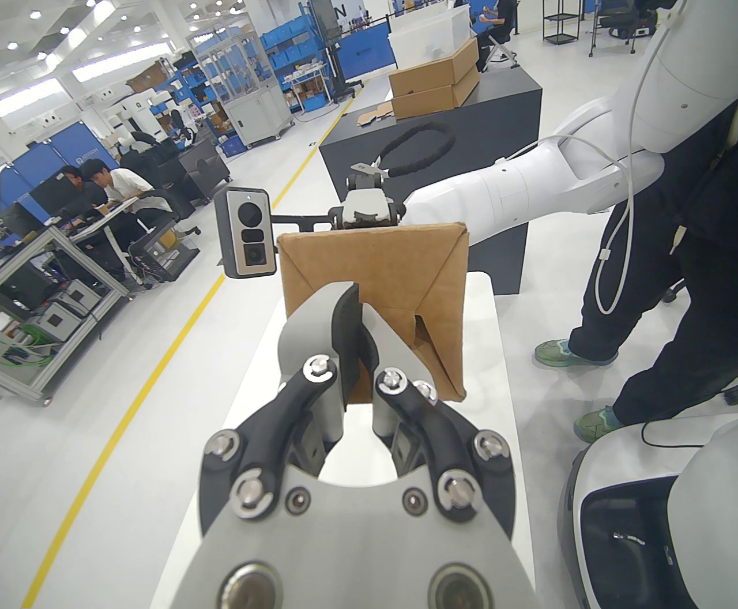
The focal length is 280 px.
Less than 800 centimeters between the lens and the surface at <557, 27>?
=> Yes.
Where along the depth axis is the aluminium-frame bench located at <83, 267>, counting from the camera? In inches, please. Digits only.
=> 94.5
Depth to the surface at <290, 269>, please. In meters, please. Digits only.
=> 0.140
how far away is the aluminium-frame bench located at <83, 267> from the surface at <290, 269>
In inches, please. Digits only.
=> 134.3
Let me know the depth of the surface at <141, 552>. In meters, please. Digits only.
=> 1.097
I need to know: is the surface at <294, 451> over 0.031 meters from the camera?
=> Yes.
